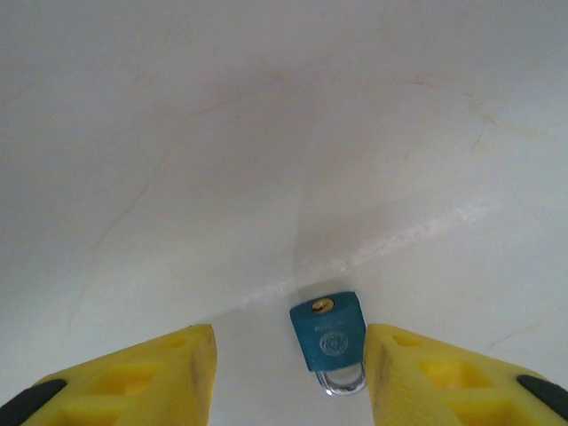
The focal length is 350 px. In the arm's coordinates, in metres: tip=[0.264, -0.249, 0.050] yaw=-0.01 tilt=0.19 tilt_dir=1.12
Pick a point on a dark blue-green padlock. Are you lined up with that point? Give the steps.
Dark blue-green padlock: pixel (328, 323)
Spot straight below the gripper: (282, 285)
Gap right in the picture ≈ 0.015 m
Gap up in the picture ≈ -0.011 m
Picture right, in the arm's axes = (cos(yaw), sin(yaw)) = (cos(-0.01), sin(-0.01)) = (1.000, -0.010)
Picture up, in the arm's axes = (-sin(yaw), cos(yaw)) = (0.010, 1.000)
Move = gap right × picture right + gap up × picture up = 0.015 × (1.000, -0.010) + (-0.011) × (0.010, 1.000) = (0.015, -0.011) m
New position = tip + move = (0.264, -0.249) + (0.015, -0.011) = (0.279, -0.260) m
Distance to move = √(0.015² + (-0.011)²) = 0.019 m
Lined up (within 0.02 m)? 0.019 < 0.02, so yes
